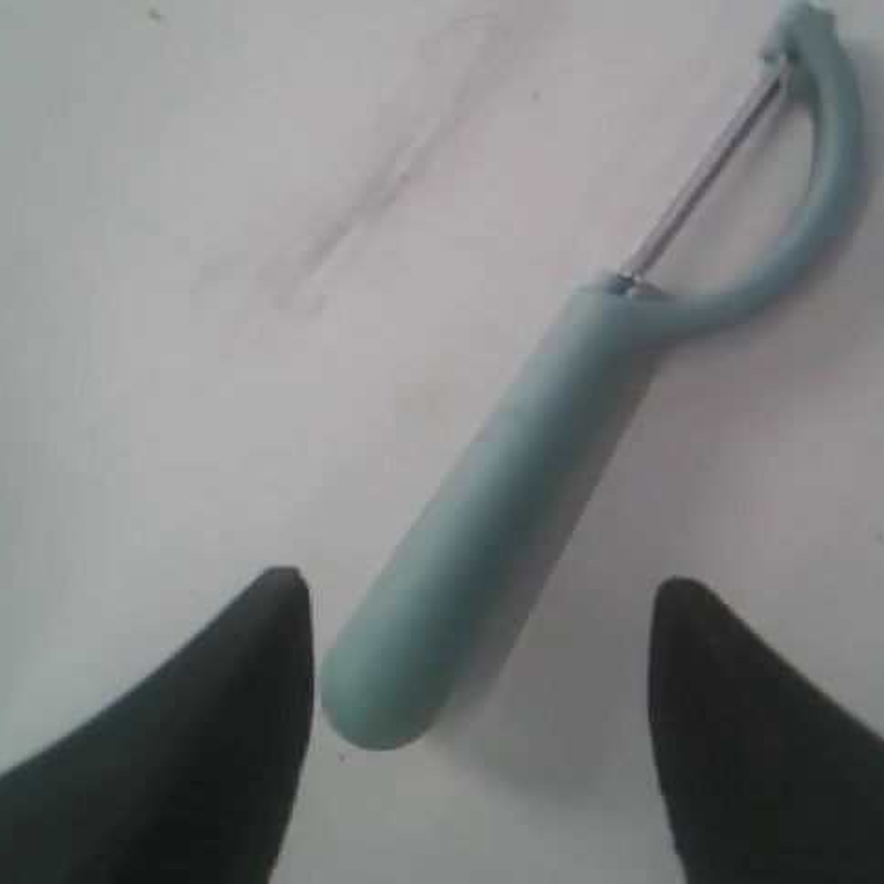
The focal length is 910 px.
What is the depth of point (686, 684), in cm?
9.4
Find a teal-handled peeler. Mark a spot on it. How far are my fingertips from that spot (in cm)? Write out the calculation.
Where the fingertips would meet: at (492, 658), depth ≈ 12.0 cm
Teal-handled peeler: at (520, 498), depth ≈ 16.5 cm
Ahead = object depth - fingertip depth = 16.5 - 12.0 = 4.5 cm
Right of the fingertips ≈ 0.6 cm
Down from the fingertips ≈ -1.6 cm
Straight-line distance = sqrt(ahead^2 + right^2 + down^2) = sqrt(4.5^2 + 0.6^2 + (-1.6)^2) = 4.8 cm
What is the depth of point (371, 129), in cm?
18.6
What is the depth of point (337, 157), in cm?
18.7
